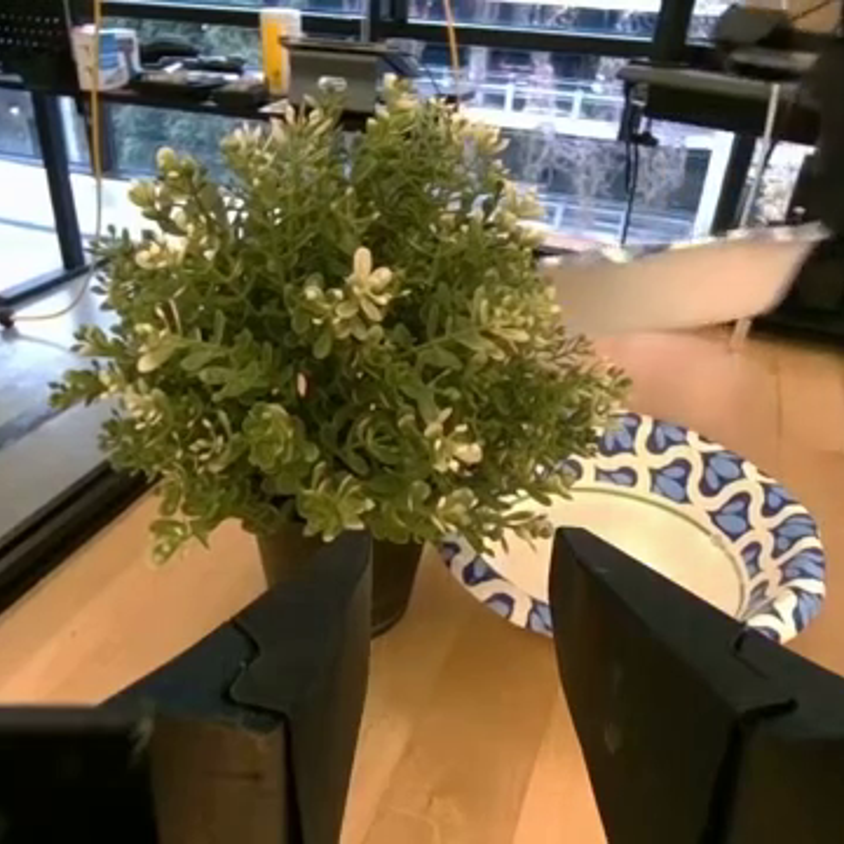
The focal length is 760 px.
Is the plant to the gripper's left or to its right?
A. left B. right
A. left
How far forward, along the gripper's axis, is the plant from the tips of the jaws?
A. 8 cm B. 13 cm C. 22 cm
B. 13 cm
